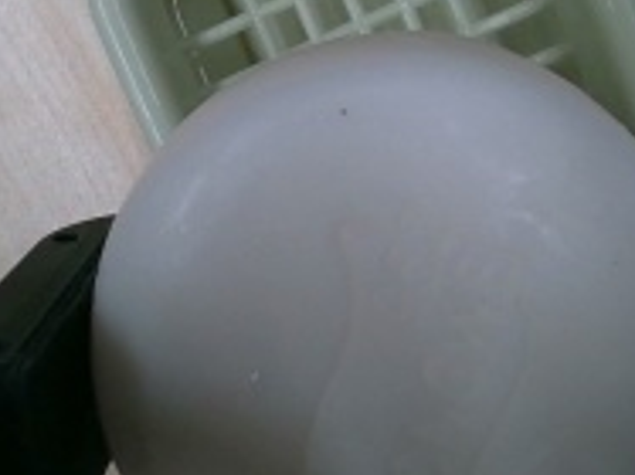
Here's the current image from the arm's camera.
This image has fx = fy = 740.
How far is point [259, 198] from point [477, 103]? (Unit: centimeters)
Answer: approx 2.2 cm
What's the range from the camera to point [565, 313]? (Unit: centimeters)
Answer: Estimated at 6.7 cm.
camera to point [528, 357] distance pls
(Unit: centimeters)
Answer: 6.8 cm.
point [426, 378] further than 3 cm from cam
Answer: Yes
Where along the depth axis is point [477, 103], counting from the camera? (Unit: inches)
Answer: Roughly 2.6 in.
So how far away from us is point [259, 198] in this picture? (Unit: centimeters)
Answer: It's roughly 6.7 cm from the lens.
